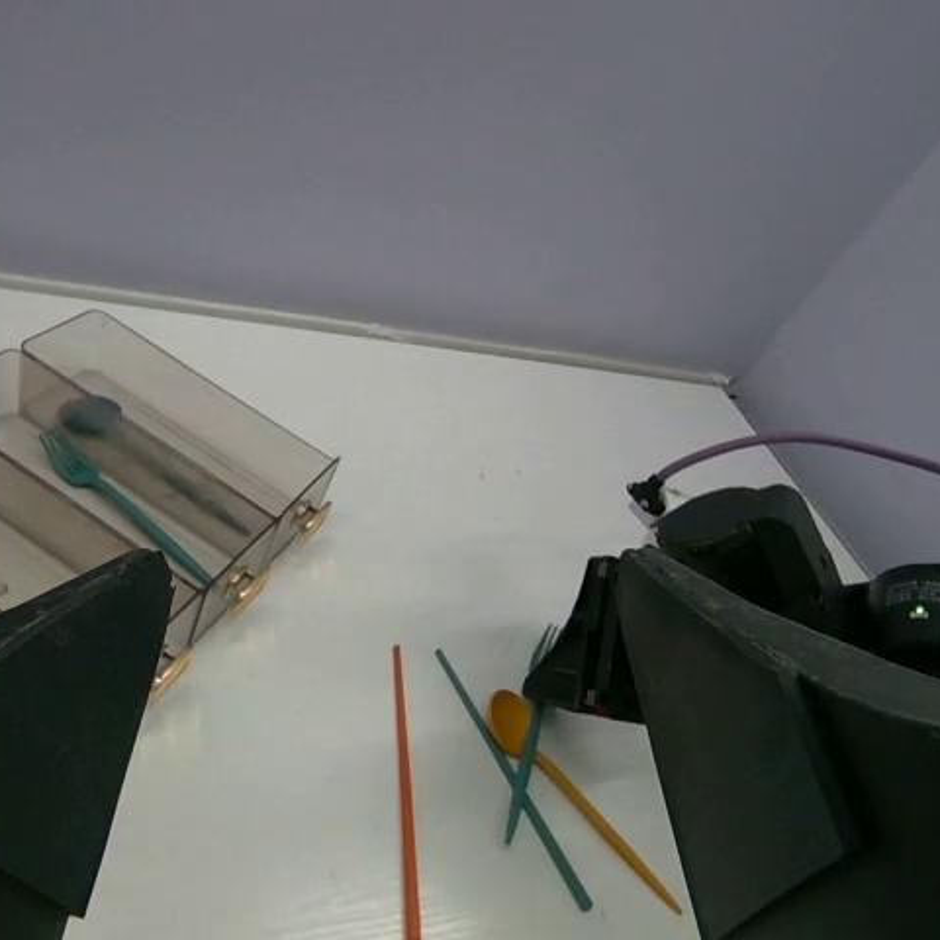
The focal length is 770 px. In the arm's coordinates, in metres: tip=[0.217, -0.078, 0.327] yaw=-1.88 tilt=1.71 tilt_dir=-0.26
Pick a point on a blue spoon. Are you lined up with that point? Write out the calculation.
Blue spoon: pixel (89, 414)
Going straight down, the gripper lands: below the picture
Error right in the picture ≈ -0.136 m
Error up in the picture ≈ 0.323 m
Picture right, in the arm's axes = (cos(yaw), sin(yaw)) = (cos(-1.88), sin(-1.88)) = (-0.304, -0.953)
Picture up, in the arm's axes = (-sin(yaw), cos(yaw)) = (0.953, -0.304)
Move = error right × picture right + error up × picture up = -0.136 × (-0.304, -0.953) + 0.323 × (0.953, -0.304) = (0.349, 0.031) m
Goal = tip + move = (0.217, -0.078) + (0.349, 0.031) = (0.566, -0.047) m
Distance to move = √(0.349² + 0.031²) = 0.350 m
Lined up (within 0.02 m)? 0.350 ≥ 0.02, so no
